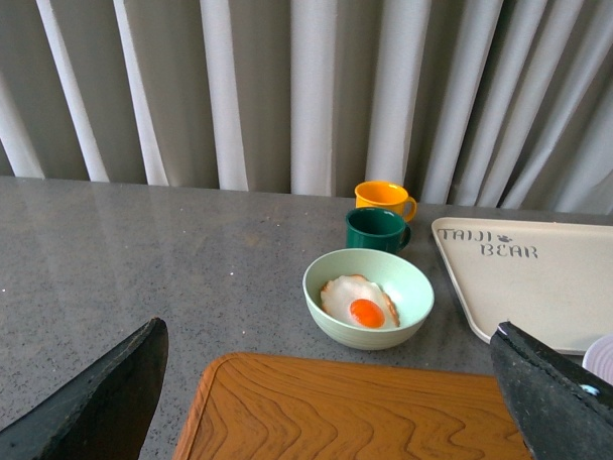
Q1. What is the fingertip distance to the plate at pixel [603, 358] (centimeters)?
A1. Roughly 41 cm

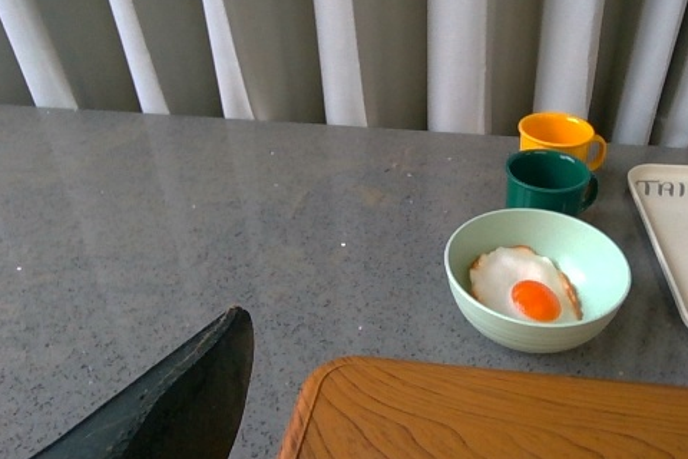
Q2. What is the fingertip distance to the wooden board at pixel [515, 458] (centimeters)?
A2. Roughly 25 cm

